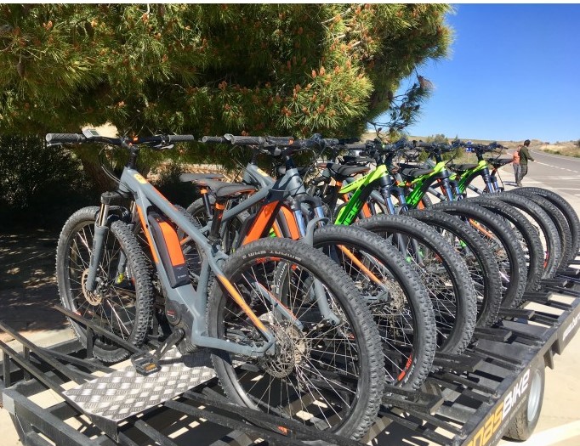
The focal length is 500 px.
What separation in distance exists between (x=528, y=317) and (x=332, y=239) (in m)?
1.50

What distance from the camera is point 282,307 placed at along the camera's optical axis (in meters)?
2.42

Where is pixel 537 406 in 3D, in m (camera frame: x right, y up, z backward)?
(1.56, -1.15, -3.12)

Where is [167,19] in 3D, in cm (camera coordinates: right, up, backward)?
(-90, 150, -365)

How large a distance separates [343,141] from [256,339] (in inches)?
80.4

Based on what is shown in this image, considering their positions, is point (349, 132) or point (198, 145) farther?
point (349, 132)

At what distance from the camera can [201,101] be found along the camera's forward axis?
471cm

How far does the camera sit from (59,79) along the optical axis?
326 centimetres

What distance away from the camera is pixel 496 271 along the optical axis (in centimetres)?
282

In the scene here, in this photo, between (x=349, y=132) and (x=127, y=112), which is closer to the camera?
(x=127, y=112)

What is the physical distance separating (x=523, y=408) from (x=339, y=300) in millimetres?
1506

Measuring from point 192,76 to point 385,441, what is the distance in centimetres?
323

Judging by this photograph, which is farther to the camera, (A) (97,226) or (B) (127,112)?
(B) (127,112)

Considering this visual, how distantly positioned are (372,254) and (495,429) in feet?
3.15

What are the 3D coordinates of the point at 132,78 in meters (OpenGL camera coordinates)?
(-1.24, 1.13, -3.90)

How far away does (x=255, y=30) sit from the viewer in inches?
182

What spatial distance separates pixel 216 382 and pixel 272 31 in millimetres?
3392

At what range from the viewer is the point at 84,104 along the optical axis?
453 cm

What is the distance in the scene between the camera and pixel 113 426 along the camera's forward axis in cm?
209

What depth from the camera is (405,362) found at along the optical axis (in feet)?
8.69

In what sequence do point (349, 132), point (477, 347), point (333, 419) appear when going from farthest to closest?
point (349, 132), point (477, 347), point (333, 419)

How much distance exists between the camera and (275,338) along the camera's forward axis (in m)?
2.29

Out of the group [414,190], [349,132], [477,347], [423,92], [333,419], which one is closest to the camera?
[333,419]
